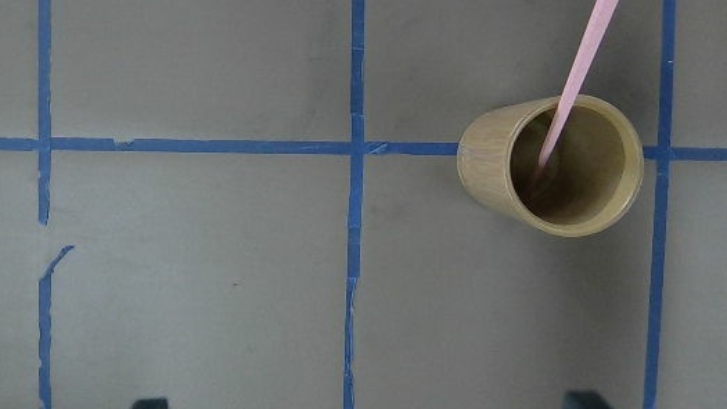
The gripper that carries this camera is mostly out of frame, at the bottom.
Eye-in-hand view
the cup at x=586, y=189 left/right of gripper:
Right.
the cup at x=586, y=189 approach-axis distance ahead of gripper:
27.0 cm.
